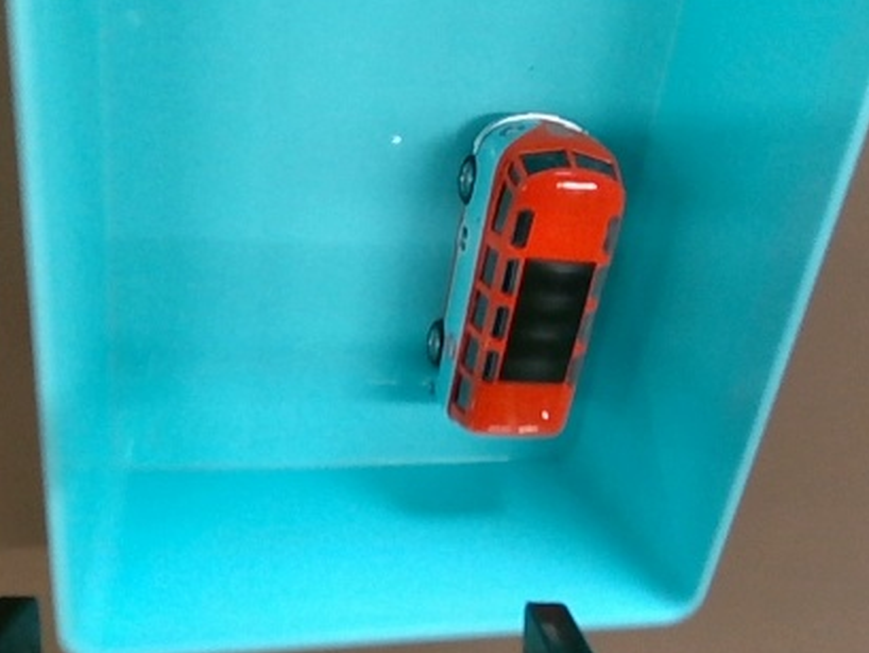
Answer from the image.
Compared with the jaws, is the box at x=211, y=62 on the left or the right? Left!
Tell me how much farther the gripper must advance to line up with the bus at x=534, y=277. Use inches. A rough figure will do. It's 6 inches.
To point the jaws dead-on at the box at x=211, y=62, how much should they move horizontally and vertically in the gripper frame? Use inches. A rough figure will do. Move 1 inch to the left and 5 inches up.
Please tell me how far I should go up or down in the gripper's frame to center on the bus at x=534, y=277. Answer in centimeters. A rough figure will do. It's 6 centimeters up.
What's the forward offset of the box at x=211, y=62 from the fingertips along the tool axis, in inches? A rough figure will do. 6 inches from the fingertips.
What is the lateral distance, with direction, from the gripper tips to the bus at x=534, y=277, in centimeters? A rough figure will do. 8 centimeters to the right or so.
